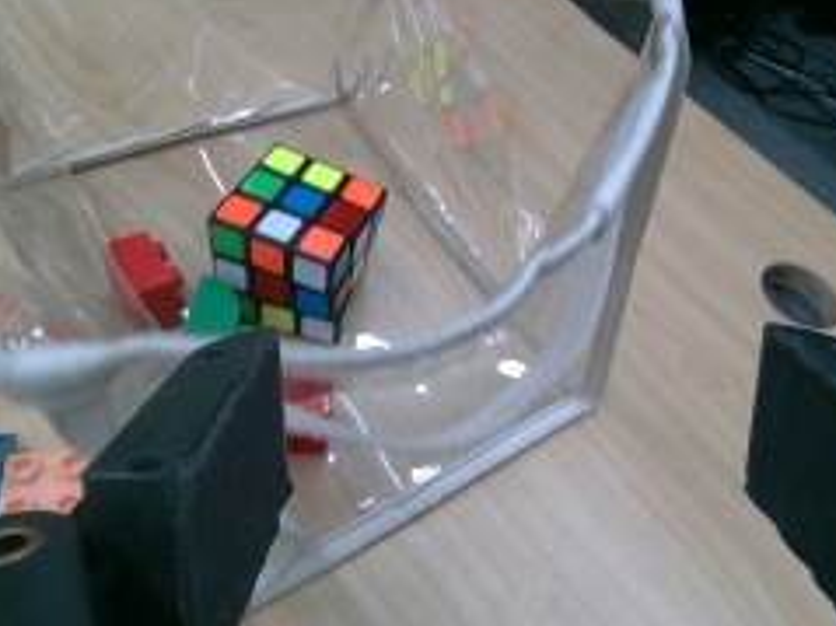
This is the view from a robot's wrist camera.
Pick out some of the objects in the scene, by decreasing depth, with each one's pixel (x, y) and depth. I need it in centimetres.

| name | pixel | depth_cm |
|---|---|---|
| red toy brick | [145, 264] | 31.4 |
| green toy brick | [215, 306] | 31.0 |
| rubik's cube | [295, 236] | 30.6 |

